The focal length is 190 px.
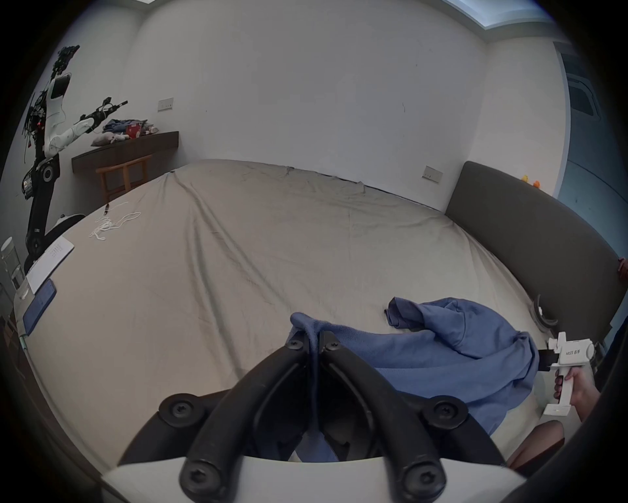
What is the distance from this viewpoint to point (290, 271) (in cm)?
36.2

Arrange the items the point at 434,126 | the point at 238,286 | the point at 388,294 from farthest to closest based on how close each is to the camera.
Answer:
the point at 434,126
the point at 388,294
the point at 238,286

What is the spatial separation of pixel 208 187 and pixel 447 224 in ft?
4.318

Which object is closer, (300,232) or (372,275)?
(372,275)

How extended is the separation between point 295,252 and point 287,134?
1024mm

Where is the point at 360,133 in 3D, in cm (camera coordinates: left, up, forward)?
(-30.6, 78.7, 104.5)

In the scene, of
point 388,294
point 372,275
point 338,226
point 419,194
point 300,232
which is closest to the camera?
point 388,294

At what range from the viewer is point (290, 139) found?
1.085 m

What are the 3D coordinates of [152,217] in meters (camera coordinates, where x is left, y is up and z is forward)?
(0.479, 0.103, 0.410)

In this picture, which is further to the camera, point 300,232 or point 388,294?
point 300,232

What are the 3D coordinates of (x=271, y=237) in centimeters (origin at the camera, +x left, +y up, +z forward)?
(10.5, 3.7, 44.8)

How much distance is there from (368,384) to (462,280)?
0.618 meters

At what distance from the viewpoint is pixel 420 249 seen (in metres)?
0.579

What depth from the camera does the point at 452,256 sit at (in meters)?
0.603

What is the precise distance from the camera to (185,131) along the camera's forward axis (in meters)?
0.994

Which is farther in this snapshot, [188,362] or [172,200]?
[172,200]

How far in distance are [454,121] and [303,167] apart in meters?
1.220

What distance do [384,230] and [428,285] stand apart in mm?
276

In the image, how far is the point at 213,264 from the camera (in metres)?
0.330

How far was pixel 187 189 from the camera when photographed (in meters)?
0.607

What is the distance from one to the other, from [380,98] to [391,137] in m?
0.288

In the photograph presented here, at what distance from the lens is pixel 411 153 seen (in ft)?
3.568

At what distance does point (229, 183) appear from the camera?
0.727m
